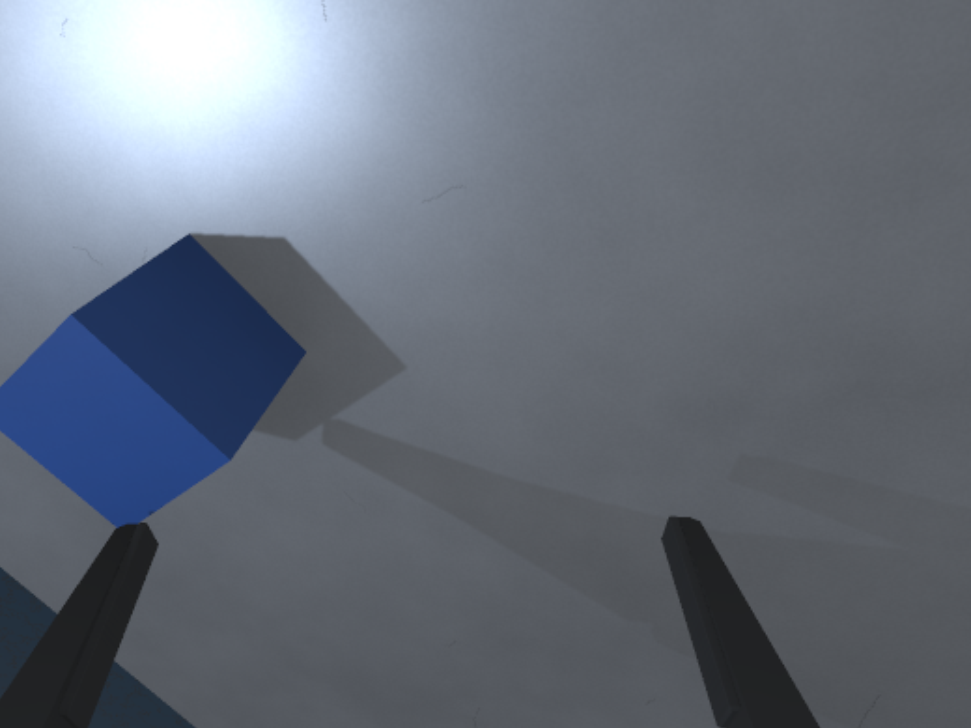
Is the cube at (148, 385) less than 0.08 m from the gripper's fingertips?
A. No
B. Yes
B
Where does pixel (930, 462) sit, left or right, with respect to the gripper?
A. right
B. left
A
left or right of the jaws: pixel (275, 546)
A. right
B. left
B
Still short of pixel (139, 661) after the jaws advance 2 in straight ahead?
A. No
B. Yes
A
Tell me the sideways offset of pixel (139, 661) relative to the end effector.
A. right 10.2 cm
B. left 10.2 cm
B
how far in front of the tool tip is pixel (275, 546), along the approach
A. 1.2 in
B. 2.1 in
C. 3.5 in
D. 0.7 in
A
